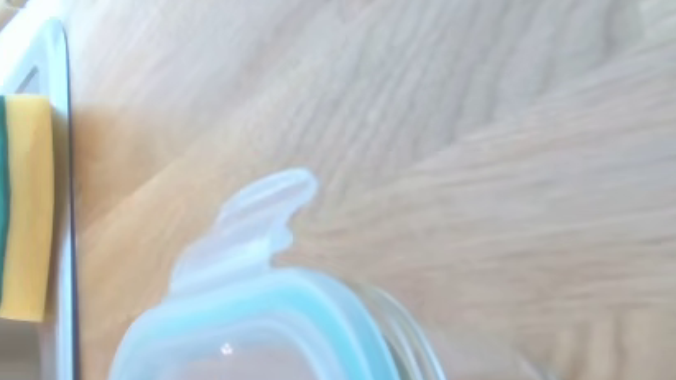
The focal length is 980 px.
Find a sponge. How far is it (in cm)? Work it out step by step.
Pixel: (13, 124)
Opposite edges: (14, 318), (16, 96)
Size in the image = √((16 − 14)² + (318 − 96)²) = 222 px
Physical size ≈ 10.3 cm
Distance from the camera = focal length × physical size ÷ size in the image = 980 × 10.3 ÷ 222 = 45.5 cm
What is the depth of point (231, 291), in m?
0.20
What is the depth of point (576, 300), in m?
0.21
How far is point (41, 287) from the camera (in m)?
0.46
